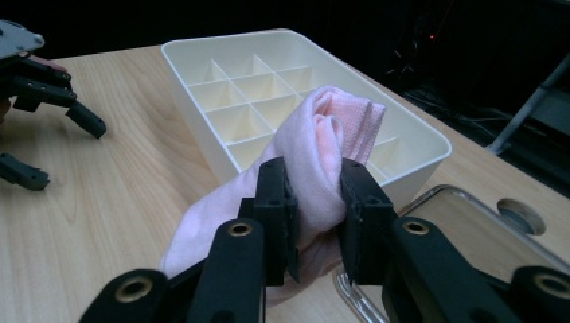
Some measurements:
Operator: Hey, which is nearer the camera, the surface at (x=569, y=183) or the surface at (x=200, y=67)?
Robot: surface at (x=200, y=67)
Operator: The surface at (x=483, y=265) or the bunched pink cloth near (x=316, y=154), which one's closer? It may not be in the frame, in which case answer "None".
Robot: bunched pink cloth near (x=316, y=154)
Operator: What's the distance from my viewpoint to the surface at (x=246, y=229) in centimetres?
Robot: 6.9
